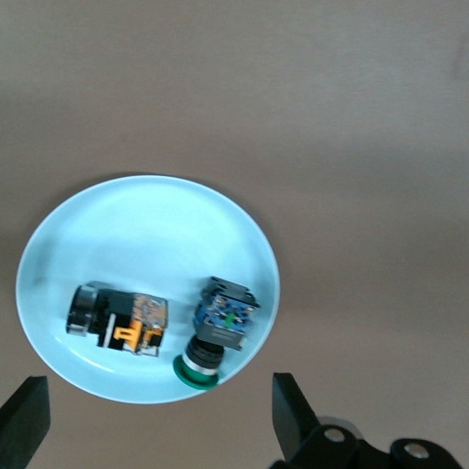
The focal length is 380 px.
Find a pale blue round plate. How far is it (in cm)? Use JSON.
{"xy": [151, 234], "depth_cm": 27.0}
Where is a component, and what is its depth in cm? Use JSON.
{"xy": [128, 321], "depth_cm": 25.3}
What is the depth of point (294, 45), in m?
0.235
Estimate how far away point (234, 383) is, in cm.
32.8
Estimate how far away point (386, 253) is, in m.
0.295
